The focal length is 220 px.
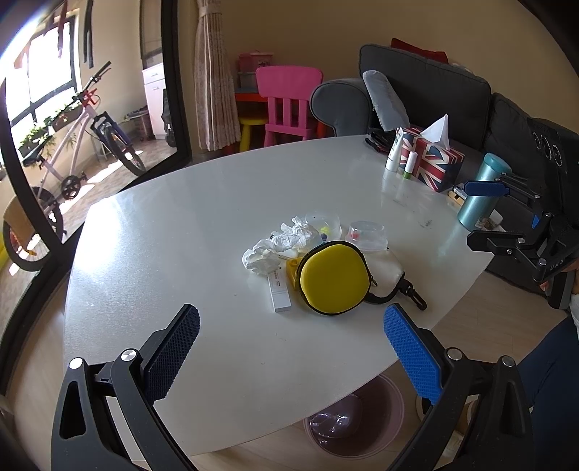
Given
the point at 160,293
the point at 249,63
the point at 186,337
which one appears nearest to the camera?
the point at 186,337

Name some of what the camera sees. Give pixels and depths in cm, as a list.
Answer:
- pink trash bin [356, 417]: 45.3 cm
- Union Jack tissue box [431, 159]: 40.9 cm
- teal bottle [478, 209]: 31.1 cm
- pink chair [290, 101]: 102.0 cm
- yellow round case [335, 279]: 22.1 cm
- white stick-shaped box [279, 292]: 24.7 cm

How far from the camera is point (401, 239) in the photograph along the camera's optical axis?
32.3 cm

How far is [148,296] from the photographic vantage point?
0.241m

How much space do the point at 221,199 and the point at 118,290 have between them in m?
0.234

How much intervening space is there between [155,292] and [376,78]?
0.813m

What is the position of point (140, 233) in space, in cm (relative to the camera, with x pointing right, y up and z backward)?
(-26.2, 2.1, -31.9)

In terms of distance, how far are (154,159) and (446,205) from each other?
6.463ft

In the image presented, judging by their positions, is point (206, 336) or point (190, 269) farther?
point (190, 269)

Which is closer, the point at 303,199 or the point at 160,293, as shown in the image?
the point at 160,293

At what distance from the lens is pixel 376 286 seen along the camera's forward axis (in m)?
0.245

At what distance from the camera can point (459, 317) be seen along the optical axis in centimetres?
68.1

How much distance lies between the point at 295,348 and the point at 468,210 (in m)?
0.403

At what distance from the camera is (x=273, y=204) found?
1.215 ft

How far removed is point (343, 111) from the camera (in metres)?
0.681

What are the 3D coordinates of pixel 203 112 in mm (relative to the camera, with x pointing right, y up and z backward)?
(-545, 817, -1106)

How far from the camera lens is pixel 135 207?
37.1 cm

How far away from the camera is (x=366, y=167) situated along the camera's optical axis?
19.10 inches
